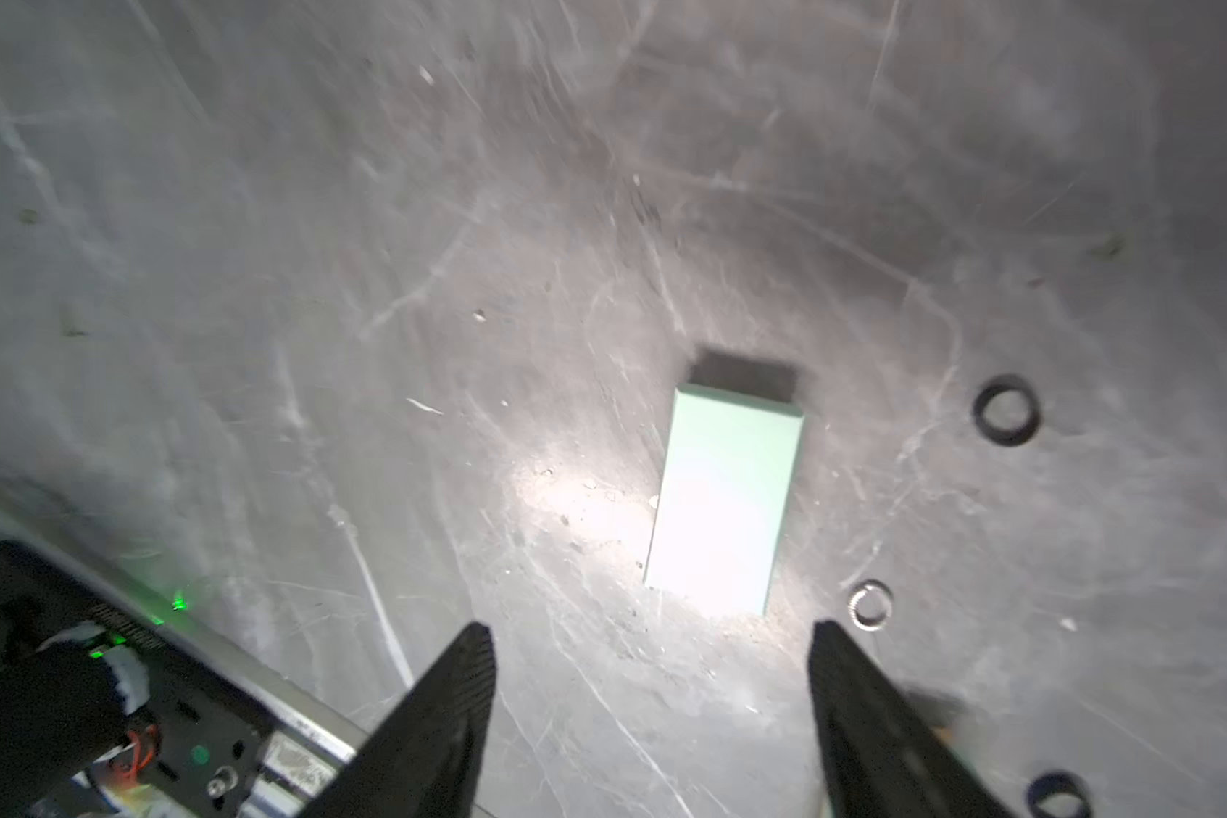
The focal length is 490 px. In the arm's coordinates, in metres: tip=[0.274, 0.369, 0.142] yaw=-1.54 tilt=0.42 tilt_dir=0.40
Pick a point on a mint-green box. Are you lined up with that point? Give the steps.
Mint-green box: at (727, 498)
Spot straight below the gripper: (680, 488)
Gap right in the picture ≈ 0.018 m
Gap up in the picture ≈ -0.003 m
Picture right, in the arm's axes = (cos(yaw), sin(yaw)) = (cos(-1.54), sin(-1.54)) = (0.031, -1.000)
Picture up, in the arm's axes = (-sin(yaw), cos(yaw)) = (1.000, 0.031)
Move = gap right · picture right + gap up · picture up = 0.018 · (0.031, -1.000) + (-0.003) · (1.000, 0.031) = (-0.002, -0.018) m
New position = tip + move = (0.274, 0.369) + (-0.002, -0.018) = (0.272, 0.351) m
Length of the move = √((-0.002)² + (-0.018)²) = 0.018 m
Lined up (within 0.02 m)? 0.018 < 0.02, so yes
